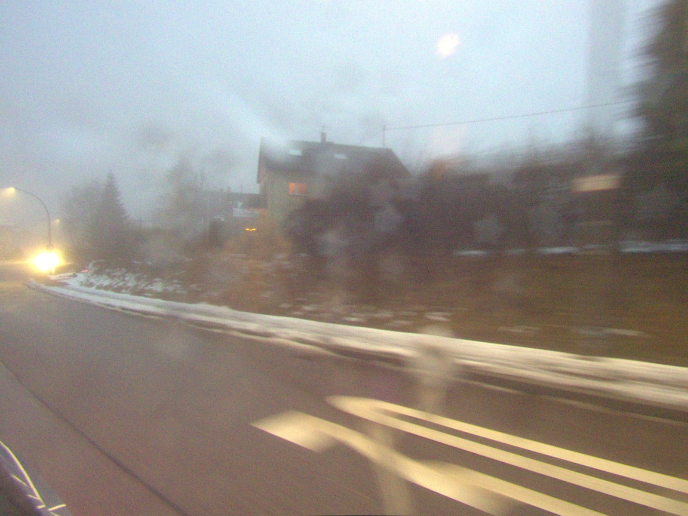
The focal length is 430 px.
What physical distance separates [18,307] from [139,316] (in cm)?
688

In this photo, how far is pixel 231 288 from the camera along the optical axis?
13174 mm

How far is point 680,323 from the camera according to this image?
18.6 feet

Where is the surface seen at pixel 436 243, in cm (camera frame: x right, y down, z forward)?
(211, -33, 963)

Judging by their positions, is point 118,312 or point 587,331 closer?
point 587,331

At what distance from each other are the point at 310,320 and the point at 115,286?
15325 mm

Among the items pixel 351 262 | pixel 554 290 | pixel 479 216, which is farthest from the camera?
pixel 351 262

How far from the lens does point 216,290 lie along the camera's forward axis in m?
13.2

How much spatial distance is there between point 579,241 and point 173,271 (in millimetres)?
15381

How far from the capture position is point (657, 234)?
687 centimetres

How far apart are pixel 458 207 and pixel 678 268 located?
4.04 m

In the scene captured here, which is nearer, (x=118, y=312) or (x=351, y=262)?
(x=351, y=262)

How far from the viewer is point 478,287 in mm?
8198

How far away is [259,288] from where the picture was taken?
12026 mm

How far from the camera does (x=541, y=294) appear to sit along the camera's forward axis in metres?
7.34

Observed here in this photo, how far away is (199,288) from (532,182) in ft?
37.4

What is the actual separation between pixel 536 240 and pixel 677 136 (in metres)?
2.76

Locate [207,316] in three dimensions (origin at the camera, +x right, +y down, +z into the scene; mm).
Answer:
(-3512, 1475, 11281)

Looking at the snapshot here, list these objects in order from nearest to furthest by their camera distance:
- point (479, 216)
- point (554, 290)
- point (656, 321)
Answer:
point (656, 321) < point (554, 290) < point (479, 216)

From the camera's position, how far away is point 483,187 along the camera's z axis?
8507 mm

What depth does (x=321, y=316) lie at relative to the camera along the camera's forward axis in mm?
10082

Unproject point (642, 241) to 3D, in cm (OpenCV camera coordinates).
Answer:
(526, -27, 733)

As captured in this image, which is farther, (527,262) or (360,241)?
(360,241)
